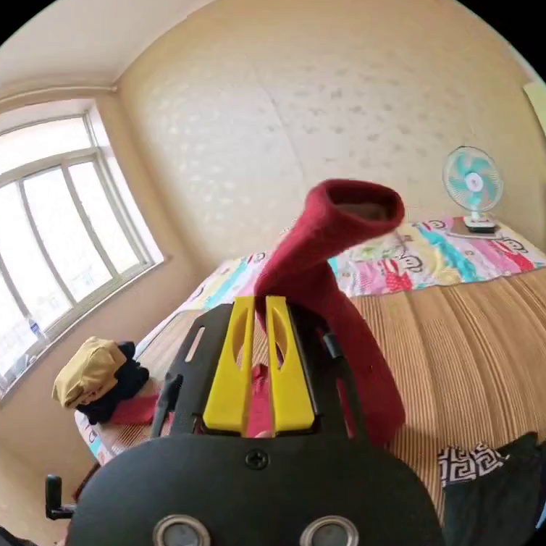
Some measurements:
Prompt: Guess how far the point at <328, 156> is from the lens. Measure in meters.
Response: 1.35

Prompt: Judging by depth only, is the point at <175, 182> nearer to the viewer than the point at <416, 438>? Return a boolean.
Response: False

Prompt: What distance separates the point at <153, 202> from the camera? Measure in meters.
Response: 1.87

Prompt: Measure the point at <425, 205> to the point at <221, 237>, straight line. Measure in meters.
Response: 1.73

